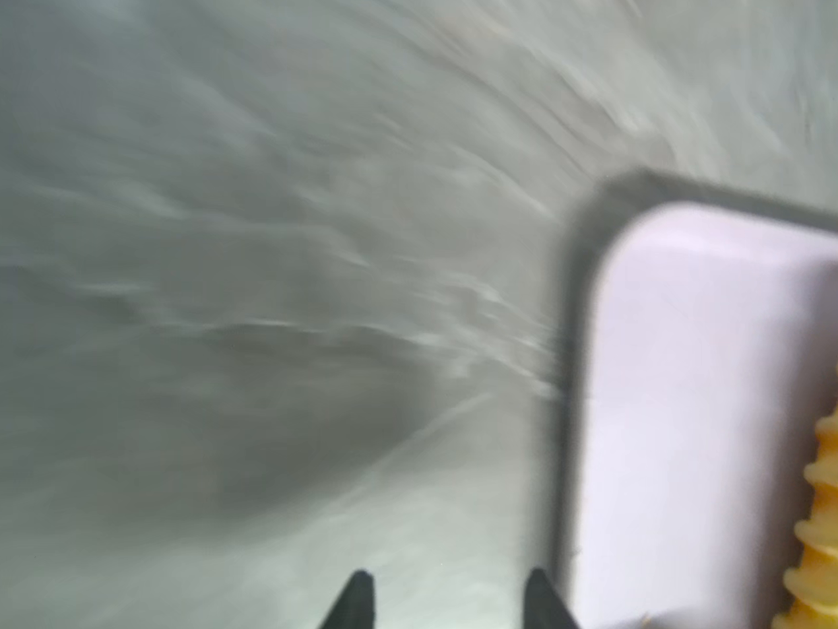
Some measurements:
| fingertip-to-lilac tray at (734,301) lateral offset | right: 10.2 cm |
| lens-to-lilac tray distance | 15.8 cm |
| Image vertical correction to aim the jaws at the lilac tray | up |
